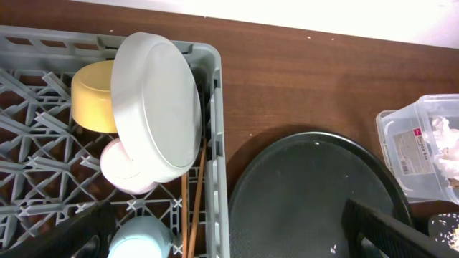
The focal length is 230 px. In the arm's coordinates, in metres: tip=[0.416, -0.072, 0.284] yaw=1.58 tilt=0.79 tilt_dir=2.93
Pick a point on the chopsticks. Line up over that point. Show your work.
Chopsticks: pixel (196, 208)
Where the gripper would land: (189, 204)
Offset right in the image ≈ 0.011 m
Offset up in the image ≈ -0.005 m
Image right, in the arm's axes = (cos(yaw), sin(yaw)) = (cos(1.58), sin(1.58)) = (-0.009, 1.000)
Image up, in the arm's axes = (-sin(yaw), cos(yaw)) = (-1.000, -0.009)
Move = offset right * image right + offset up * image up = 0.011 * (-0.009, 1.000) + (-0.005) * (-1.000, -0.009) = (0.005, 0.011) m
Target = tip + move = (0.416, -0.072) + (0.005, 0.011) = (0.421, -0.061) m
Length of the move = sqrt(0.005^2 + 0.011^2) = 0.012 m
Already lined up (within 0.02 m)? 0.012 < 0.02, so yes
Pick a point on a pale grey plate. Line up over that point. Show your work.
Pale grey plate: pixel (158, 107)
Where the gripper would land: (189, 204)
Offset right in the image ≈ -0.044 m
Offset up in the image ≈ 0.097 m
Image right, in the arm's axes = (cos(yaw), sin(yaw)) = (cos(1.58), sin(1.58)) = (-0.009, 1.000)
Image up, in the arm's axes = (-sin(yaw), cos(yaw)) = (-1.000, -0.009)
Move = offset right * image right + offset up * image up = -0.044 * (-0.009, 1.000) + 0.097 * (-1.000, -0.009) = (-0.097, -0.045) m
Target = tip + move = (0.416, -0.072) + (-0.097, -0.045) = (0.319, -0.117) m
Length of the move = sqrt((-0.097)^2 + (-0.045)^2) = 0.107 m
Already lined up (within 0.02 m)? 0.107 >= 0.02, so no
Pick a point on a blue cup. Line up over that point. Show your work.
Blue cup: pixel (140, 240)
Where the gripper would land: (189, 204)
Offset right in the image ≈ -0.054 m
Offset up in the image ≈ -0.036 m
Image right, in the arm's axes = (cos(yaw), sin(yaw)) = (cos(1.58), sin(1.58)) = (-0.009, 1.000)
Image up, in the arm's axes = (-sin(yaw), cos(yaw)) = (-1.000, -0.009)
Move = offset right * image right + offset up * image up = -0.054 * (-0.009, 1.000) + (-0.036) * (-1.000, -0.009) = (0.036, -0.054) m
Target = tip + move = (0.416, -0.072) + (0.036, -0.054) = (0.452, -0.126) m
Length of the move = sqrt(0.036^2 + (-0.054)^2) = 0.065 m
Already lined up (within 0.02 m)? 0.065 >= 0.02, so no
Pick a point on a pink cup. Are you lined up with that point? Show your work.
Pink cup: pixel (118, 172)
Where the gripper would land: (189, 204)
Offset right in the image ≈ -0.085 m
Offset up in the image ≈ 0.035 m
Image right, in the arm's axes = (cos(yaw), sin(yaw)) = (cos(1.58), sin(1.58)) = (-0.009, 1.000)
Image up, in the arm's axes = (-sin(yaw), cos(yaw)) = (-1.000, -0.009)
Move = offset right * image right + offset up * image up = -0.085 * (-0.009, 1.000) + 0.035 * (-1.000, -0.009) = (-0.034, -0.085) m
Target = tip + move = (0.416, -0.072) + (-0.034, -0.085) = (0.382, -0.157) m
Length of the move = sqrt((-0.034)^2 + (-0.085)^2) = 0.092 m
Lined up (within 0.02 m)? 0.092 >= 0.02, so no
